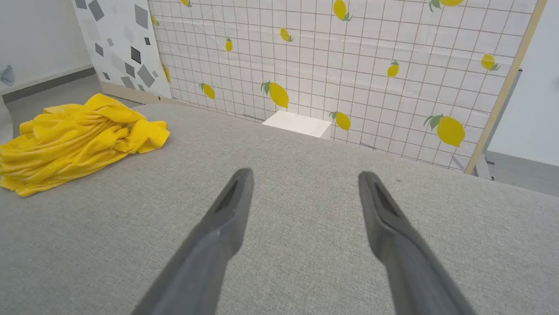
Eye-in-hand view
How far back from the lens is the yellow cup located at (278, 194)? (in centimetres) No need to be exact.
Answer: I can't tell, because I don't see any yellow cup.
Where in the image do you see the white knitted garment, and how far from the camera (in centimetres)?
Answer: I don't see a white knitted garment.
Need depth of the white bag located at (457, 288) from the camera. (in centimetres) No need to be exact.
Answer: I don't see any white bag in this image.
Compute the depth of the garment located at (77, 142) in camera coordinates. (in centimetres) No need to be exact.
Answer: 35 centimetres
